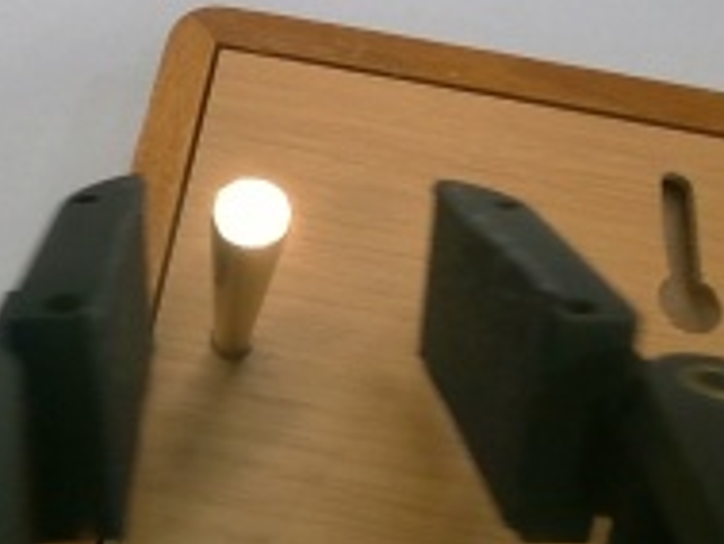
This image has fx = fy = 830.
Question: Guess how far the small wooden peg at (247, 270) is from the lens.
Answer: Approximately 0.077 metres

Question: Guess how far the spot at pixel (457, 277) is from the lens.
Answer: Approximately 0.099 metres

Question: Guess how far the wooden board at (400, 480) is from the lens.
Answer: Approximately 0.104 metres

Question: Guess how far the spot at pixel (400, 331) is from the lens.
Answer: Approximately 0.114 metres

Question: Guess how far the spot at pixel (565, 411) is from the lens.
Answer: Approximately 0.080 metres

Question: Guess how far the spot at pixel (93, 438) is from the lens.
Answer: Approximately 0.074 metres

